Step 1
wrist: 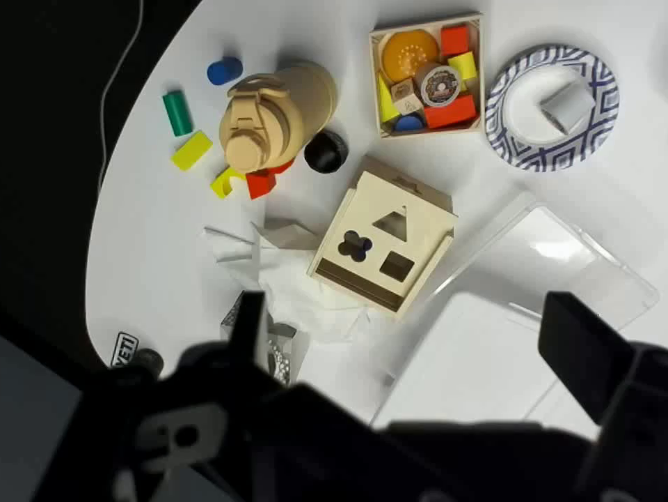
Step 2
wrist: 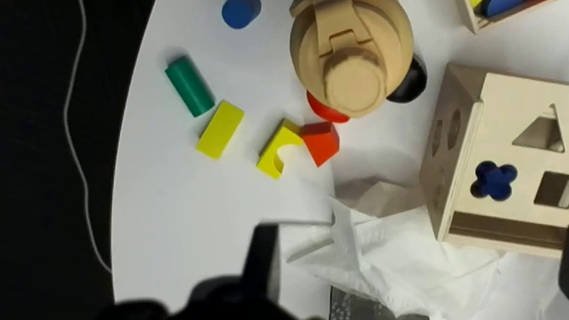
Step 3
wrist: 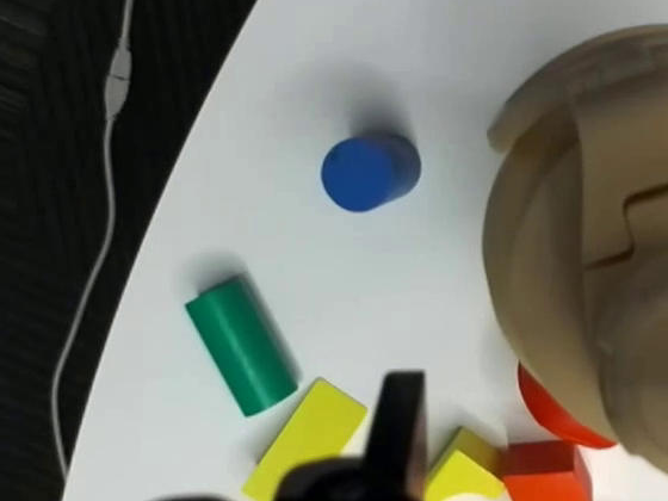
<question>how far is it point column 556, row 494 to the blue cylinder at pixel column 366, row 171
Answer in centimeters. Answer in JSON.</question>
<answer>{"result_cm": 16.8}</answer>
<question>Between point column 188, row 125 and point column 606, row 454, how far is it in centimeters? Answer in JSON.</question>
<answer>{"result_cm": 96.6}</answer>
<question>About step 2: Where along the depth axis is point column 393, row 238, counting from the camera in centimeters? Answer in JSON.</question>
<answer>{"result_cm": 54.9}</answer>
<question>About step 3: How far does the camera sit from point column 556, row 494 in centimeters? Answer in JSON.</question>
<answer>{"result_cm": 38.0}</answer>
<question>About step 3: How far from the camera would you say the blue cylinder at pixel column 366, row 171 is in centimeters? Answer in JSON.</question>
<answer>{"result_cm": 35.0}</answer>
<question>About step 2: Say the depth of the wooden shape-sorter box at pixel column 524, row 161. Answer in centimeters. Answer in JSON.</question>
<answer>{"result_cm": 47.0}</answer>
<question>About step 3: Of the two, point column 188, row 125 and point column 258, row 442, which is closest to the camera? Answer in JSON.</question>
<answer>{"result": "point column 258, row 442"}</answer>
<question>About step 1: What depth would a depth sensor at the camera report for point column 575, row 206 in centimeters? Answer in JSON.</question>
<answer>{"result_cm": 72.2}</answer>
